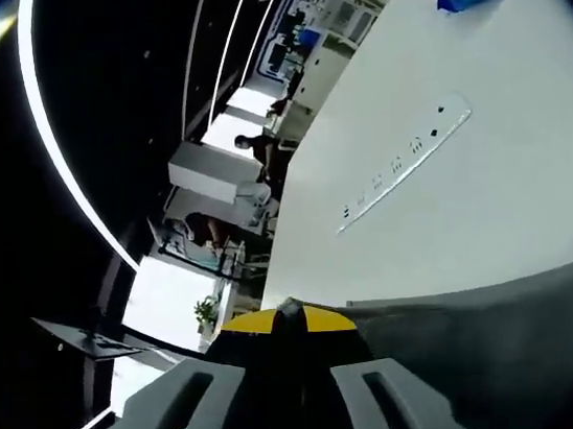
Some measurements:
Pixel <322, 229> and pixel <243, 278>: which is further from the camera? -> pixel <243, 278>
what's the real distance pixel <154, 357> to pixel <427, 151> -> about 4.74 m
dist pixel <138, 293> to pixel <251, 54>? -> about 6.76 m
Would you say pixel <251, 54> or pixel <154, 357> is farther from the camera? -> pixel <251, 54>
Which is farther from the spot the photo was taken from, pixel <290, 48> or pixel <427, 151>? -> pixel <290, 48>
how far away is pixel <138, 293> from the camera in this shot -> about 3.50 m
